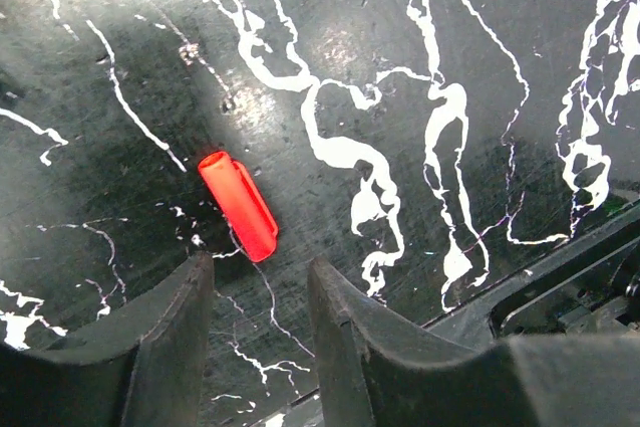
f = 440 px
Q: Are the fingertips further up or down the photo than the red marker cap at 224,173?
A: Down
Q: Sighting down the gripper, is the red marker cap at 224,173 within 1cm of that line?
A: No
